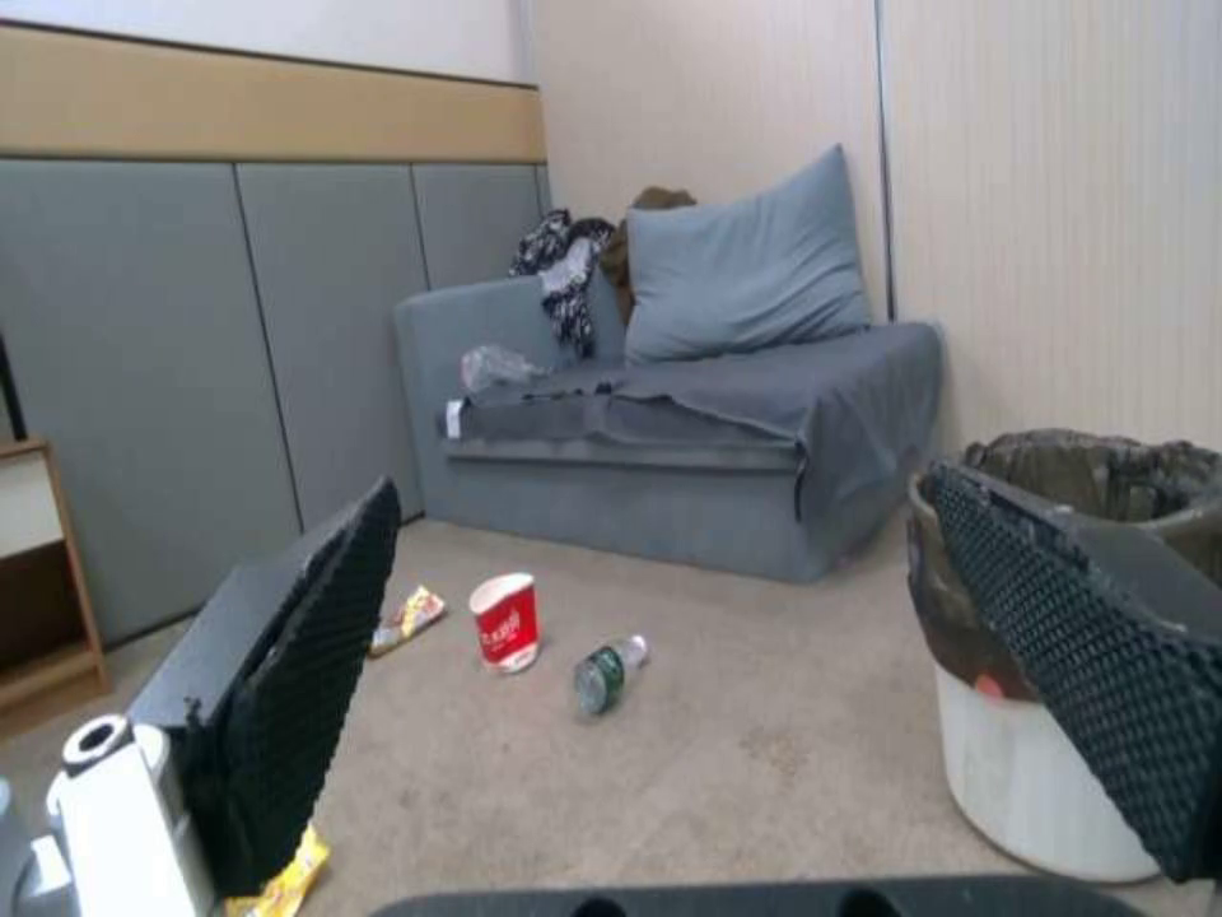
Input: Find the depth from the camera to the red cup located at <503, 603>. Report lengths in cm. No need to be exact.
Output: About 101cm from the camera.
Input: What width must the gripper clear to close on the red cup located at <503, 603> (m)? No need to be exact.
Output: Maybe 0.10m.
